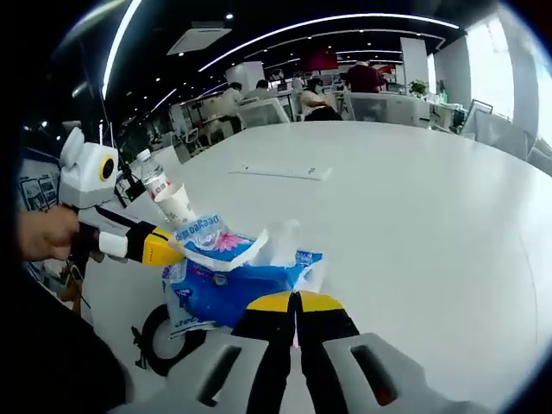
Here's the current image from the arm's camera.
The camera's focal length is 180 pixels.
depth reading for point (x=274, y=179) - 16.6 inches
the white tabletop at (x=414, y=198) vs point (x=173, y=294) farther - The white tabletop at (x=414, y=198)
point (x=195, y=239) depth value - 11.1 inches
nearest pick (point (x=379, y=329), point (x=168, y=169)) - Point (x=379, y=329)
